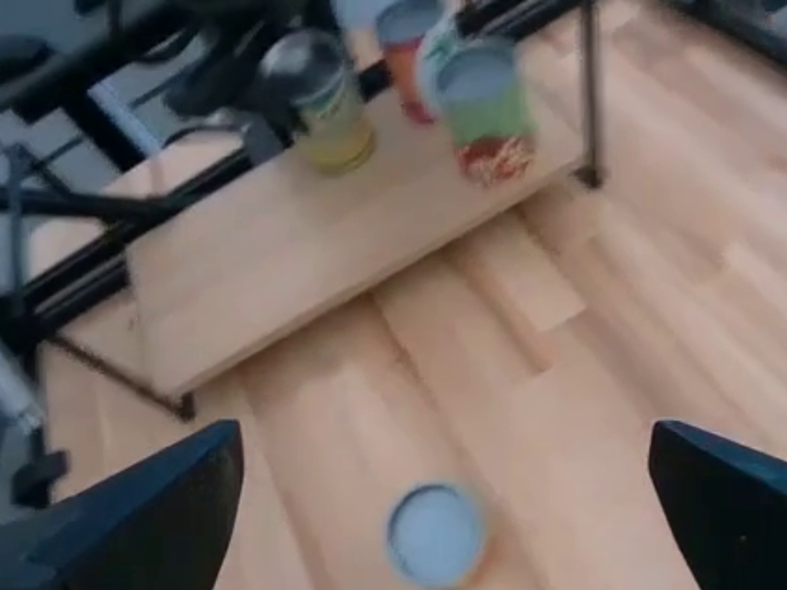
Is the can @ (480,84) less than 80 cm away from the gripper tips or not? True or false?
True.
